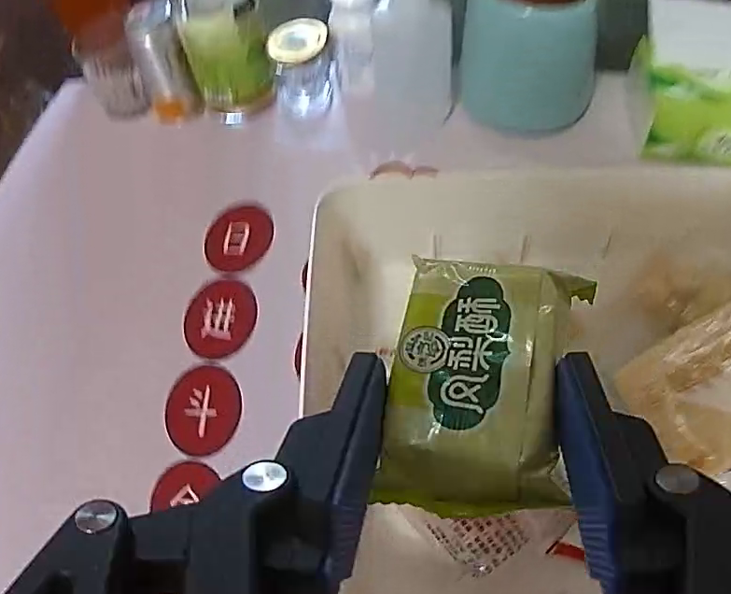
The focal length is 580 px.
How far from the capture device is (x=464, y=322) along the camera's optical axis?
12.8cm

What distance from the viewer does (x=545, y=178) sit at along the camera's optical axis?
313 millimetres

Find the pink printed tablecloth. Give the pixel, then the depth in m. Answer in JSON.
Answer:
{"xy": [91, 247], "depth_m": 0.437}

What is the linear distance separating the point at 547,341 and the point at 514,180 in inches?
8.45

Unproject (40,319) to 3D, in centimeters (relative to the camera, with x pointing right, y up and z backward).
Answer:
(-26.2, -2.6, -40.9)

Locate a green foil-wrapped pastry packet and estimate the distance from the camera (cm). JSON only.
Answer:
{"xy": [480, 393], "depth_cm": 11.8}

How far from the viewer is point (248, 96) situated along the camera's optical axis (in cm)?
46.3

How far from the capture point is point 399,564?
0.299 meters

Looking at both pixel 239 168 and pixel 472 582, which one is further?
pixel 239 168

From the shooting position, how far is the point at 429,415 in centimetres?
11.9

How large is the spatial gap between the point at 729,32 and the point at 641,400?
0.303 metres

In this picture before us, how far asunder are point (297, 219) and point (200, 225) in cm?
7.9

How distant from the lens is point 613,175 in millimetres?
307

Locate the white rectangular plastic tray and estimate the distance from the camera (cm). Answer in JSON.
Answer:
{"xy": [326, 247], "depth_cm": 32.0}

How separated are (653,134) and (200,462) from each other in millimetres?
396

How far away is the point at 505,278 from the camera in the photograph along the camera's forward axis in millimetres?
130

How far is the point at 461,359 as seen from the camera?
123mm

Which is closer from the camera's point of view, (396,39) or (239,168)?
(396,39)

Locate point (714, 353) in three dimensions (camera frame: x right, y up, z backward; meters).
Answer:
(0.192, -0.037, -0.278)

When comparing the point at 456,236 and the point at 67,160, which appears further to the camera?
the point at 67,160
